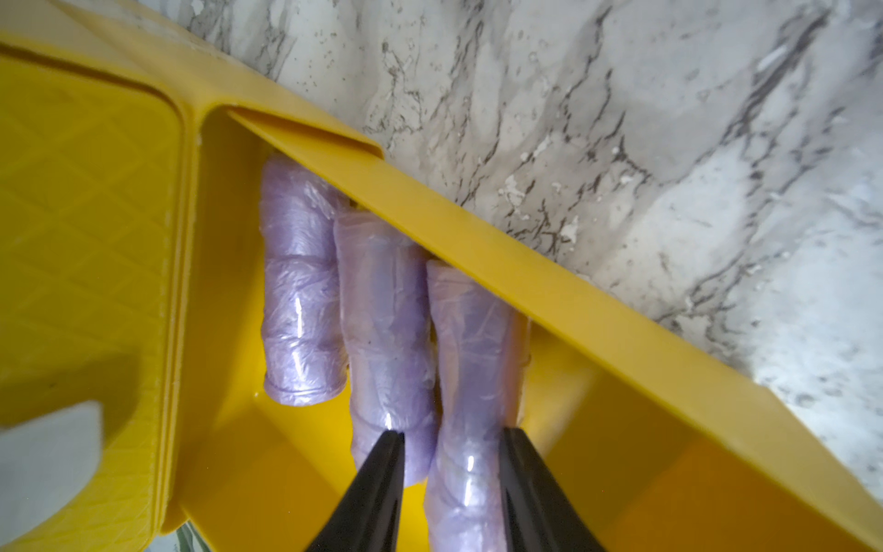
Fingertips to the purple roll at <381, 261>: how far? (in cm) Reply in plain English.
The separation between the fingertips and the purple roll at <381, 261> measures 5.9 centimeters.
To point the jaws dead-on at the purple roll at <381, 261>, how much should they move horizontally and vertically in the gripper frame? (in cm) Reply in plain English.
The sideways and vertical offset from the gripper's axis to the purple roll at <381, 261> is 2.1 centimeters left and 4.6 centimeters up.
